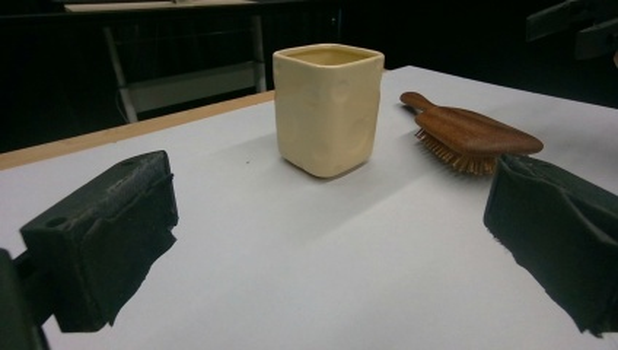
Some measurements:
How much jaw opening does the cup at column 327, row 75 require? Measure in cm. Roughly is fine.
10 cm, roughly.
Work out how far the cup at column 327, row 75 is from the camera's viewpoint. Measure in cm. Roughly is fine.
25 cm or so.
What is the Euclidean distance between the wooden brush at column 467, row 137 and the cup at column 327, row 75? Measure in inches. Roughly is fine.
About 6 in, straight-line.
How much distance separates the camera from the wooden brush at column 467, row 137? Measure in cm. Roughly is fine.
Close to 29 cm.
